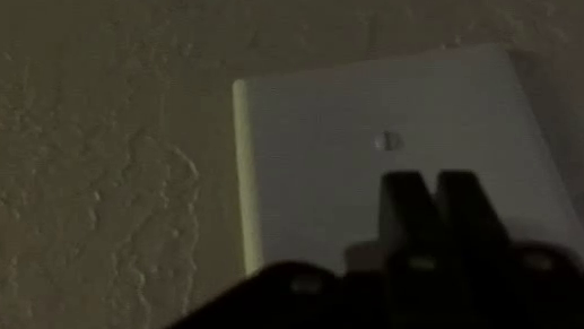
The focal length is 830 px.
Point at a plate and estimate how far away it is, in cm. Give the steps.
Location: (314, 161)
Edges: (240, 178), (552, 156)
Size in the image = sqrt((552 - 240)**2 + (178 - 156)**2) = 313 px
Physical size ~ 8.2 cm
Depth = focal length * physical size / size in the image = 830 * 8.2 / 313 = 21.7 cm
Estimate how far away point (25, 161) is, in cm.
23.7
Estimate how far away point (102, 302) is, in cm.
20.3
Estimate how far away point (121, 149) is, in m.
0.236
